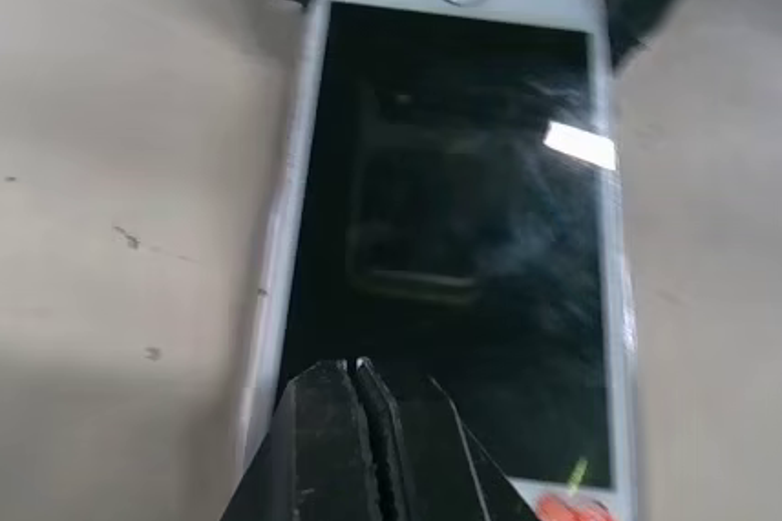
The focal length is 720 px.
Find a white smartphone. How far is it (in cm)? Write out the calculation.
Location: (443, 231)
Endpoints: (266, 248), (627, 293)
Span in the image = sqrt((627 - 266)**2 + (293 - 248)**2) = 364 px
Physical span ~ 5.9 cm
Distance from the camera = focal length * physical span / span in the image = 720 * 5.9 / 364 = 11.7 cm
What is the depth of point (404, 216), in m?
0.120
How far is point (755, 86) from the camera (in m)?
0.142
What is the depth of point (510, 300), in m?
0.115
